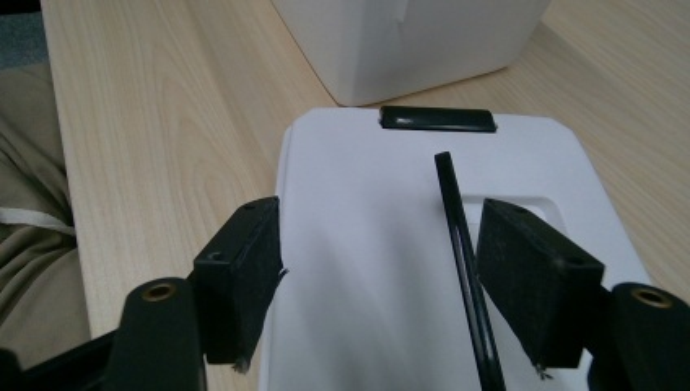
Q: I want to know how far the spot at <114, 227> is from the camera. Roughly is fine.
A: about 19 cm
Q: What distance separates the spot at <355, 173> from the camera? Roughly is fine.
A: about 18 cm
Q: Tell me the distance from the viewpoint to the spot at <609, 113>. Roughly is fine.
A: about 27 cm
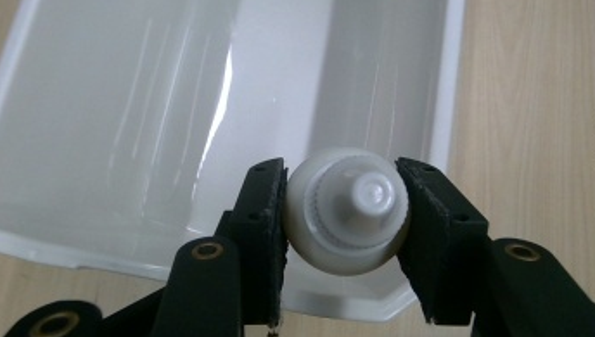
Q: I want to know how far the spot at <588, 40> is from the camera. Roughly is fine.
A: about 28 cm
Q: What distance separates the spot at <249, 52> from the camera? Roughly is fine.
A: about 29 cm
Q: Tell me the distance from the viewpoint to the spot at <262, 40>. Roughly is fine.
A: about 29 cm
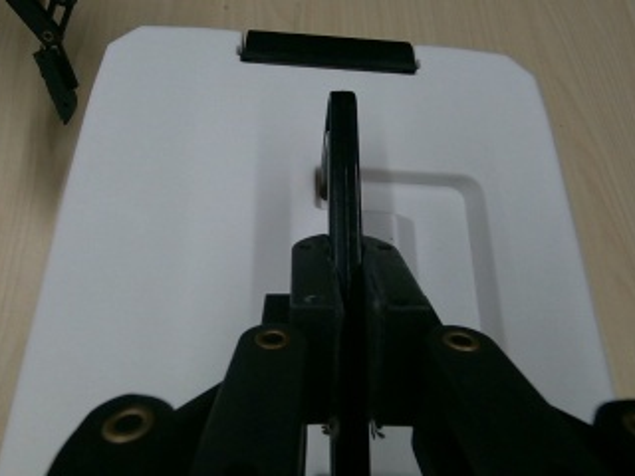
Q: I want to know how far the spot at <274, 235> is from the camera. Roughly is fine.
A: about 12 cm
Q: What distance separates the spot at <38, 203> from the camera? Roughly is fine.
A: about 29 cm
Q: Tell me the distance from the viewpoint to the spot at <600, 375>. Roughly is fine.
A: about 11 cm
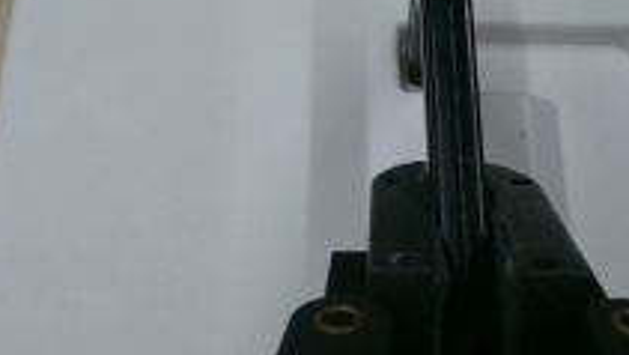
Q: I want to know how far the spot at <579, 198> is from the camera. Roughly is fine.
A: about 13 cm
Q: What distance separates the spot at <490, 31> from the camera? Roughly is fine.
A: about 14 cm
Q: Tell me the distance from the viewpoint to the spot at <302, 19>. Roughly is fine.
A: about 13 cm
